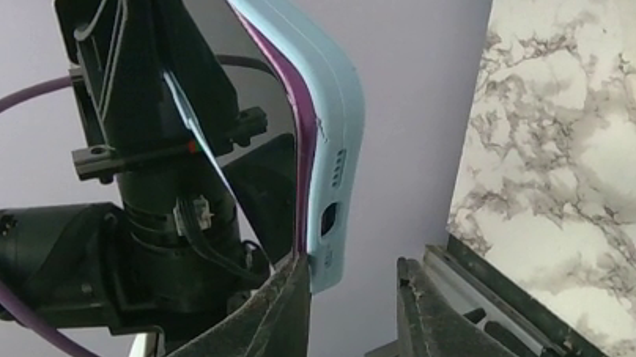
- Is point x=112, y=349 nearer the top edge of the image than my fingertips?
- No.
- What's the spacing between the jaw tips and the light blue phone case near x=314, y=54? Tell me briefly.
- About 5.4 centimeters.
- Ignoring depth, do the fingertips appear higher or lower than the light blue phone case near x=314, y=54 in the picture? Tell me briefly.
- In the picture, the fingertips appear lower than the light blue phone case near x=314, y=54.
